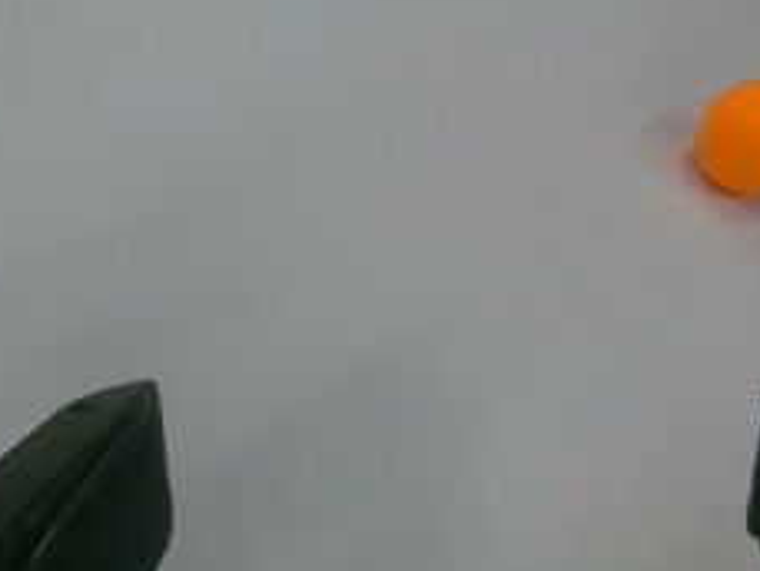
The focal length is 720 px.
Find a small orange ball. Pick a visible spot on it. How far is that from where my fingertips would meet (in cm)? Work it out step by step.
Where the fingertips would meet: pixel (450, 420), depth ≈ 11.4 cm
Small orange ball: pixel (755, 134), depth ≈ 25.2 cm
Forward = object depth - fingertip depth = 25.2 - 11.4 = 13.8 cm
Right of the fingertips ≈ 11.9 cm
Down from the fingertips ≈ -9.1 cm
Straight-line distance = √(forward² + right² + down²) = √(13.8² + 11.9² + (-9.1)²) = 20.4 cm
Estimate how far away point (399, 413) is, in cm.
20.6
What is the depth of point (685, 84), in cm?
30.8
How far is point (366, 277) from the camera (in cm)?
22.9
